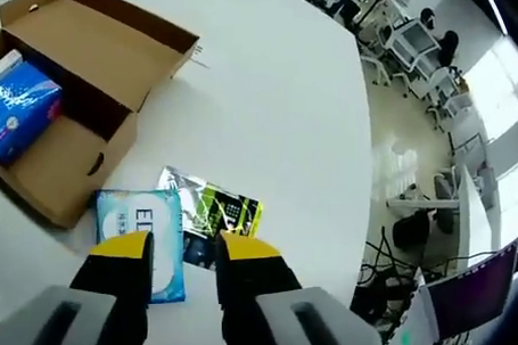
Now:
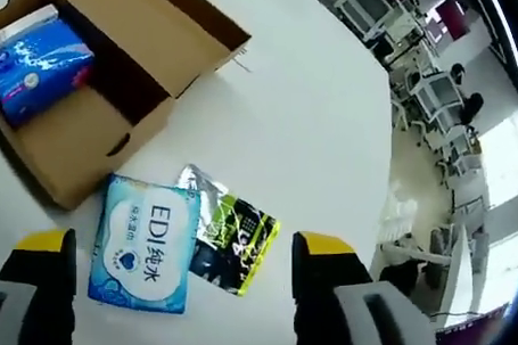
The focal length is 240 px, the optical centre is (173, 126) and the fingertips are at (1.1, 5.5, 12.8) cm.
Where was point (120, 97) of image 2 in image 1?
[92, 120]
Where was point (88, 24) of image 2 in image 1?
[49, 62]
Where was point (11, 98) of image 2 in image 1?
out of view
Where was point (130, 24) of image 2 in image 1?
[86, 53]
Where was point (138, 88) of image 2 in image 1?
[105, 108]
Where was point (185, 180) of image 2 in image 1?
[164, 182]
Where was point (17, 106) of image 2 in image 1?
[5, 148]
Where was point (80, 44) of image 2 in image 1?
[47, 81]
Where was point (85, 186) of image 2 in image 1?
[79, 204]
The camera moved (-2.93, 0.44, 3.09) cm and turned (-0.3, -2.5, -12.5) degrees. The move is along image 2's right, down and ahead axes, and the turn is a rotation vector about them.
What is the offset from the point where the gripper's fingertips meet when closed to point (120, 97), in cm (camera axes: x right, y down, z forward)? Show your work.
In image 1: (92, 120)
Lens distortion: too large to triangulate
Depth ≈ 32.0 cm
Right of the camera ≈ -7.3 cm
Down from the camera ≈ -3.9 cm
From the fingertips = (right, down, depth) - fingertips = (-7.3, -3.9, 32.0) - (1.1, 5.5, 12.8) = (-8.4, -9.4, 19.2) cm
Between the fingers? no
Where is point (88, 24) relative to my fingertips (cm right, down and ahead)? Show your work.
In image 1: (49, 62)
Lens distortion: large, but it mostly cancels out here
With the camera's turn undone = (49, 62) rotated by (0.3, 2.5, 12.5) degrees = (78, 38)
Shift in y = 38 - 24 = 14 px
Pixels from centre = 38 - 126 = -88 px
Depth = (focal length · move down - pixels from centre · move ahead) / shift = (240 · 0.44 - (-88) · 3.09) / 14 = (105.6 - (-271.92)) / 14 = 377.52 / 14 = 27.0 cm
Right of the camera ≈ -10.7 cm
Down from the camera ≈ -12.9 cm
From the fingertips = (right, down, depth) - fingertips = (-10.7, -12.9, 27.0) - (1.1, 5.5, 12.8) = (-11.8, -18.4, 14.2) cm
Between the fingers? no
